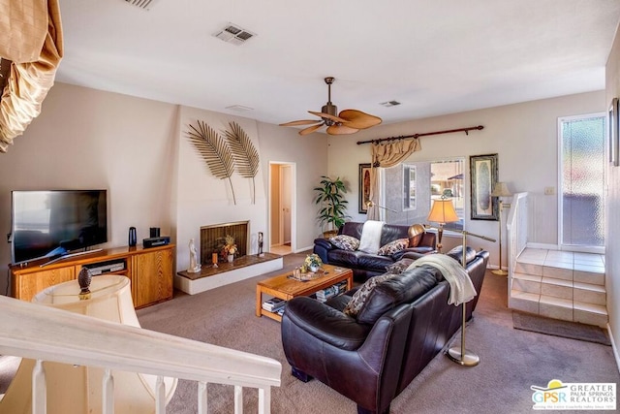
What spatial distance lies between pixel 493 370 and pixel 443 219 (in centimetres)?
158

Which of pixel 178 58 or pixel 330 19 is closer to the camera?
pixel 330 19

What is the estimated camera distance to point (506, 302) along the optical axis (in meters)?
3.87

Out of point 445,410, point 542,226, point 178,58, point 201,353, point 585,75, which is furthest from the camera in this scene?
point 542,226

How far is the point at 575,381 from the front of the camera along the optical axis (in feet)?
7.78

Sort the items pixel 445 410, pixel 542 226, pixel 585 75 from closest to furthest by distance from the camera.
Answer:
1. pixel 445 410
2. pixel 585 75
3. pixel 542 226

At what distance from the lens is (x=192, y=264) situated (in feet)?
15.0

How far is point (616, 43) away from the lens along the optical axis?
104 inches

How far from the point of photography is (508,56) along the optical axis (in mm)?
3143

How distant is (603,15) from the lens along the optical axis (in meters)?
2.41

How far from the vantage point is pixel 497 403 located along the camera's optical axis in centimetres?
212

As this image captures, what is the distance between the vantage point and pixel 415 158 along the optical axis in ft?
20.1

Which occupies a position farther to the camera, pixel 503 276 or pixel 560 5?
pixel 503 276

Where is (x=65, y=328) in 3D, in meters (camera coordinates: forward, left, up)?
(0.47, 0.38, -0.19)

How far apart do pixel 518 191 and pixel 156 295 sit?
5643mm

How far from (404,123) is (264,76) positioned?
142 inches

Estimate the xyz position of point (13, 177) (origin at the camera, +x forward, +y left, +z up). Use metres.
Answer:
(3.40, 3.30, 0.32)

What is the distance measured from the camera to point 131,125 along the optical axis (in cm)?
434

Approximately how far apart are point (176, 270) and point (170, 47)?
10.2 feet

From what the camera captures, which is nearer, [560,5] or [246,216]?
[560,5]

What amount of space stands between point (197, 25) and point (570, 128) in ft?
17.3

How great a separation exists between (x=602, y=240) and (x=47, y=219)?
278 inches

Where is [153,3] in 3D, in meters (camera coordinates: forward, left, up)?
(2.21, 1.13, 1.47)
